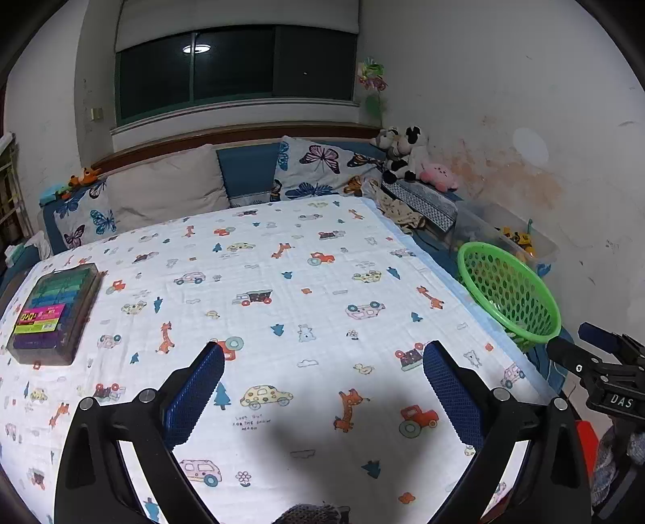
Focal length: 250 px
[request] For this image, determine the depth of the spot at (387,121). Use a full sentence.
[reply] Seen from the camera, the spot at (387,121) lies at a depth of 59.8 in.
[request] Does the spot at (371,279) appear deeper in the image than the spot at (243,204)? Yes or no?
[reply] No
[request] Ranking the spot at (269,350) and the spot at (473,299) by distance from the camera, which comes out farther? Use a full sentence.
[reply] Comparing the spot at (473,299) and the spot at (269,350), the more distant object is the spot at (473,299).
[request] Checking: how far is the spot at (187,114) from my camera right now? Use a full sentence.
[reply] The depth at the spot at (187,114) is 54.2 in.
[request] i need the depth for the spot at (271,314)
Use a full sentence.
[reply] The camera is separated from the spot at (271,314) by 12.2 in.
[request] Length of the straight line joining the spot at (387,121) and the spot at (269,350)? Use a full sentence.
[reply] Measured point to point, the spot at (387,121) and the spot at (269,350) are 71.5 in apart.
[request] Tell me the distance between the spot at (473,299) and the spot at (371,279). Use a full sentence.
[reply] The actual distance between the spot at (473,299) and the spot at (371,279) is close to 6.8 in.
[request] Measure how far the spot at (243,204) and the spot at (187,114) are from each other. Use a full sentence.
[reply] The distance separating the spot at (243,204) and the spot at (187,114) is roughly 40.6 in.
